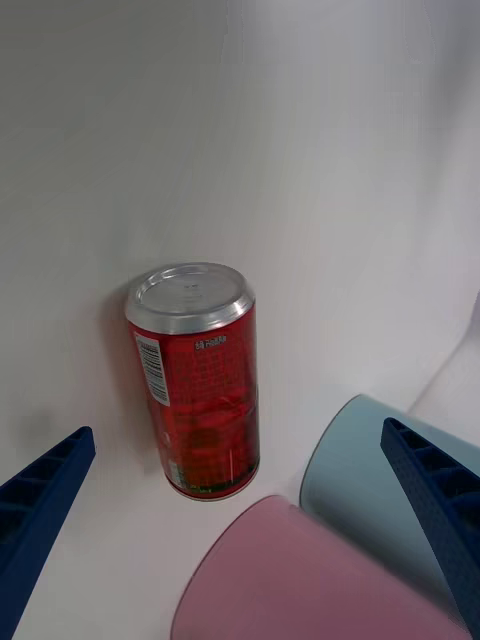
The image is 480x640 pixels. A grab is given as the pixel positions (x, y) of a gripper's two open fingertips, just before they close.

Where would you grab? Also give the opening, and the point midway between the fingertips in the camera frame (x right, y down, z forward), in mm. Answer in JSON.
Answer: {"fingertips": [[97, 382], [249, 257]], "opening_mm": 87, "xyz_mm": [-22, -4, 164]}

